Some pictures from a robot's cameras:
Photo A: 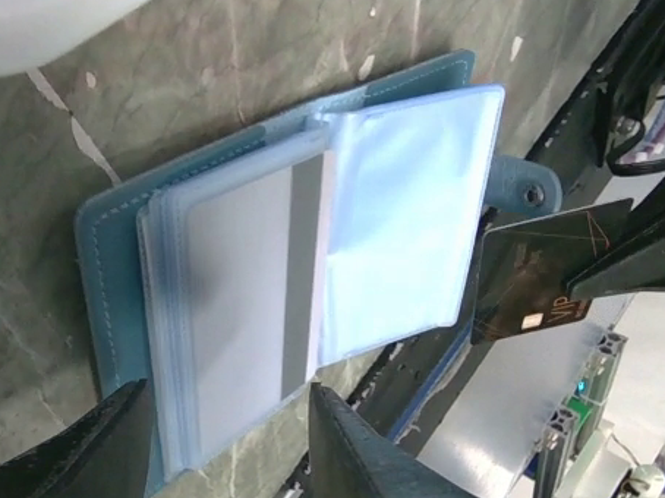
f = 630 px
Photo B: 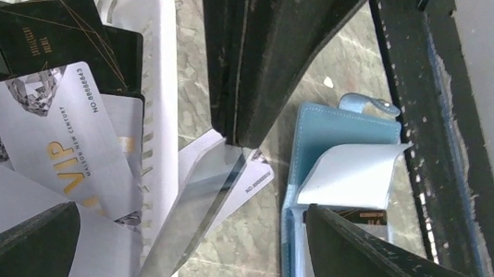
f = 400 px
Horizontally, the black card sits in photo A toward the right.
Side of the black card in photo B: left.
